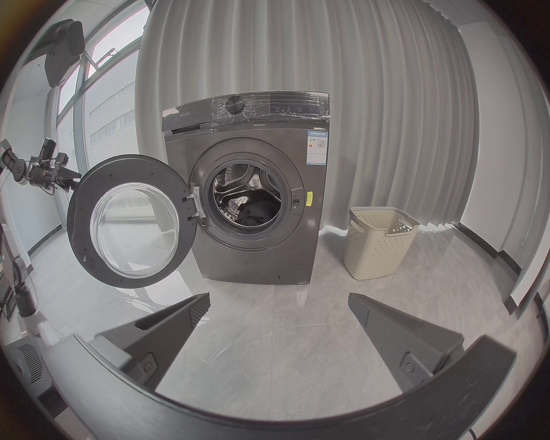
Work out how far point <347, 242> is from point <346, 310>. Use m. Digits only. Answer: 0.378
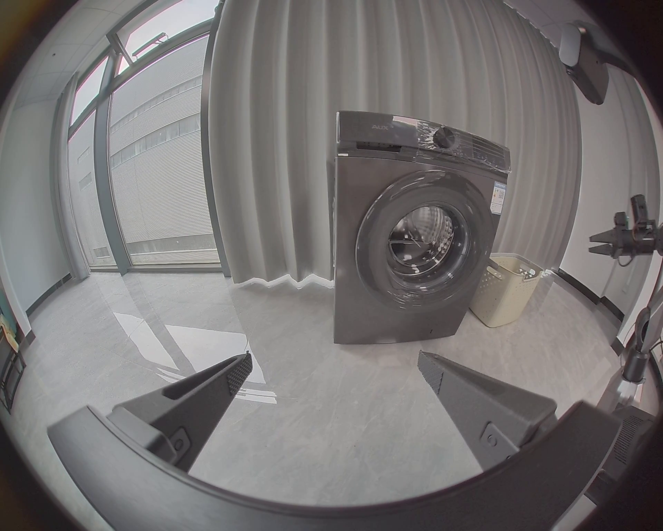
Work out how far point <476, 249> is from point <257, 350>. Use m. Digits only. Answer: 0.957
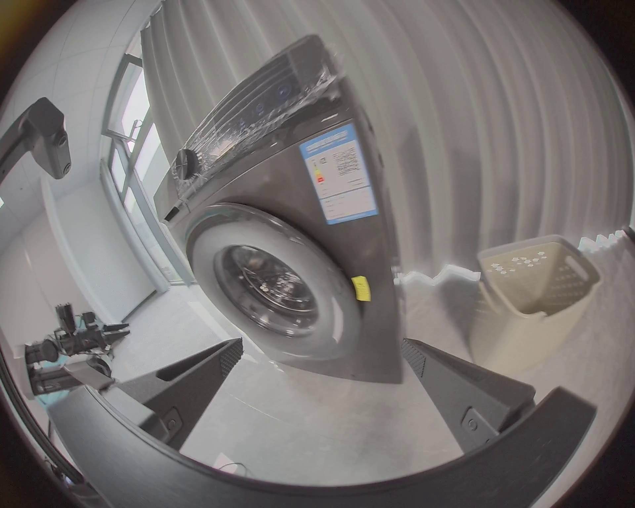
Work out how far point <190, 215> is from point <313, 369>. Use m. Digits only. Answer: 0.668
